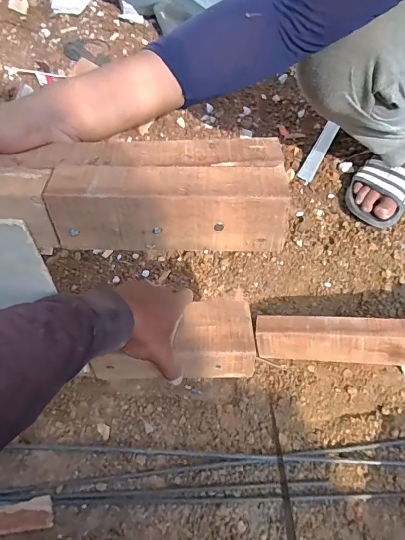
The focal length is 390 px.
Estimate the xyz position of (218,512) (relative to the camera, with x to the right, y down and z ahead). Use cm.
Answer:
(2.1, 32.5, 53.9)

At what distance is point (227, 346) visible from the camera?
45.9 cm

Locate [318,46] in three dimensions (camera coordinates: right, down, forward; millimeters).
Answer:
(133, -258, 437)

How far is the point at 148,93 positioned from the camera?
35.8 centimetres

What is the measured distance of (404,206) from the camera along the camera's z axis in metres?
0.756

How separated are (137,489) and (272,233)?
16.92 inches

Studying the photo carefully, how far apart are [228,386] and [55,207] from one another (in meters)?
0.435

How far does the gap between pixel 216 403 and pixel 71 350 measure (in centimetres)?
36.3

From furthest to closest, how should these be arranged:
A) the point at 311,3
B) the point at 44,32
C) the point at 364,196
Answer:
the point at 44,32
the point at 364,196
the point at 311,3

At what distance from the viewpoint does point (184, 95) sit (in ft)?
1.264

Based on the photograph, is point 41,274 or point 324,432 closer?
point 41,274

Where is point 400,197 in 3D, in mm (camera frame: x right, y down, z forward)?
(379, -140, 755)

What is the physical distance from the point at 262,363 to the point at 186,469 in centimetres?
19.4

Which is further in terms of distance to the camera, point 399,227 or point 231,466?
point 399,227

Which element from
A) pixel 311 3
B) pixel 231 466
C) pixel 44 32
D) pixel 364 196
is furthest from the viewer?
pixel 44 32

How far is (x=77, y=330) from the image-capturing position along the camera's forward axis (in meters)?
0.316

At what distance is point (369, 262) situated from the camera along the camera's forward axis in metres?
0.726

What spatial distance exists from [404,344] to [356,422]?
0.140 m

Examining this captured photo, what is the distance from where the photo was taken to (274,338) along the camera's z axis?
0.610 m

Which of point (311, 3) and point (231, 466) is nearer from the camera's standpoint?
point (311, 3)

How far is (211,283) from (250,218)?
400mm

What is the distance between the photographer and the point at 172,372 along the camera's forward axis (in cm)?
44.2

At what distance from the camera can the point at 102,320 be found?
1.126 feet
